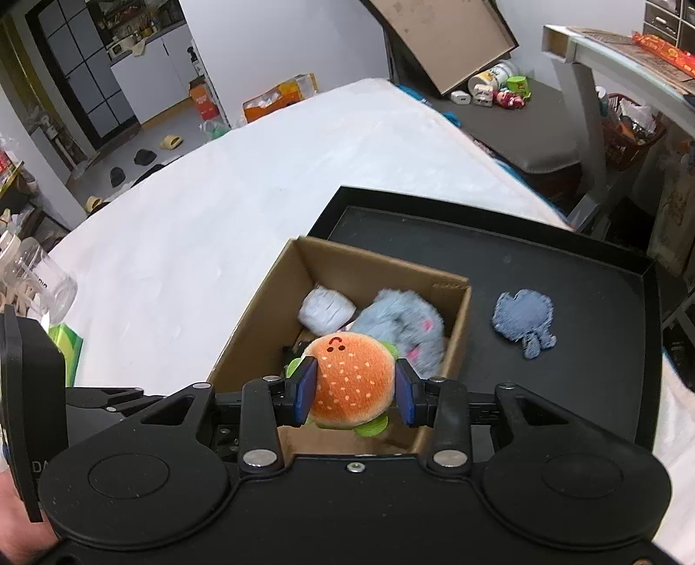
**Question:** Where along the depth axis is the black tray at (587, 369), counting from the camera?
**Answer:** About 25.1 centimeters.

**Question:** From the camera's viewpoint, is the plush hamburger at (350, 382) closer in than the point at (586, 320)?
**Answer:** yes

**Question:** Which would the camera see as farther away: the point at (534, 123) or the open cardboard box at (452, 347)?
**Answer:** The farther one is the point at (534, 123).

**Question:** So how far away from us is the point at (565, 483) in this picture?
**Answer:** 4.2 centimeters from the camera.

